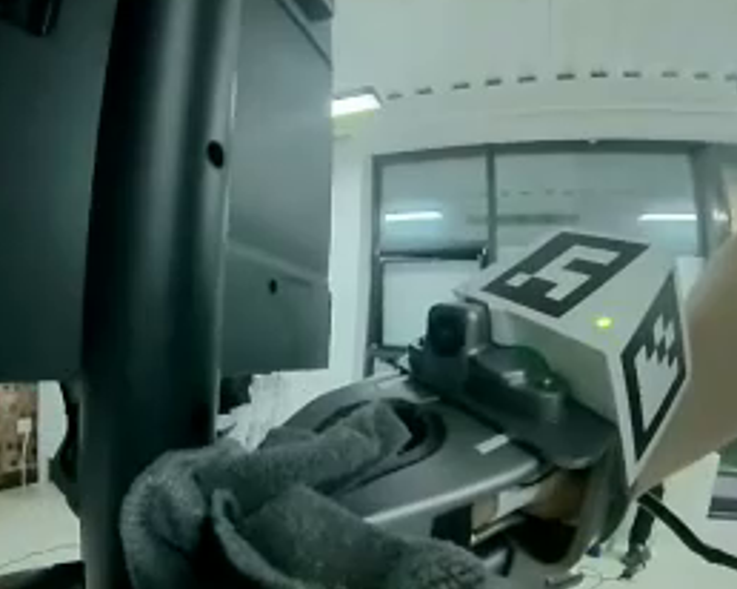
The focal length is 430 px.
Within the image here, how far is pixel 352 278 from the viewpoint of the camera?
144.12 inches

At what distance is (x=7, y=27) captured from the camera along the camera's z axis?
142 millimetres

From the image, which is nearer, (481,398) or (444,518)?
(444,518)

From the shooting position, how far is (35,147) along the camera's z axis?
6.30 inches

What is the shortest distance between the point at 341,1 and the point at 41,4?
265.1 cm

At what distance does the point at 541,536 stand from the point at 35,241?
252 millimetres

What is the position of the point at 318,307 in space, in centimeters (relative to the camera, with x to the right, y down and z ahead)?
(-5.5, 1.4, 48.6)

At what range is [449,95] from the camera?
11.146 ft

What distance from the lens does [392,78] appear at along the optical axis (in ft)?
10.47

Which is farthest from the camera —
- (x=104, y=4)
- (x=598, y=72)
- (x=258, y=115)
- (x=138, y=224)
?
(x=598, y=72)

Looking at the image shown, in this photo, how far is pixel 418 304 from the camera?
365.4 centimetres

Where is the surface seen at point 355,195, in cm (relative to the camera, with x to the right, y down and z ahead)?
(-9.4, -84.5, 376.8)

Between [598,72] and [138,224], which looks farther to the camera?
[598,72]

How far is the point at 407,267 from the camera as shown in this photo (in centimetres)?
371.4

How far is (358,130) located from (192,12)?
12.727 feet

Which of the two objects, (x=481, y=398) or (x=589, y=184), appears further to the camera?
(x=589, y=184)

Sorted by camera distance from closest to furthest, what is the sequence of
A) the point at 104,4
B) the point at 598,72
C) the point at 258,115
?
the point at 104,4 < the point at 258,115 < the point at 598,72

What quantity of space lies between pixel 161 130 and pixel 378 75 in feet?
11.16

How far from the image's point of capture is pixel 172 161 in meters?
0.13

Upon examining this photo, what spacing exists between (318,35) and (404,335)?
3178mm

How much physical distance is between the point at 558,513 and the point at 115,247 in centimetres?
18.1

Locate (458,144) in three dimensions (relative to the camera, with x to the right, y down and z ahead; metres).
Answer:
(0.763, -1.229, 3.656)

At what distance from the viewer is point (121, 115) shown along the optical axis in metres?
0.12
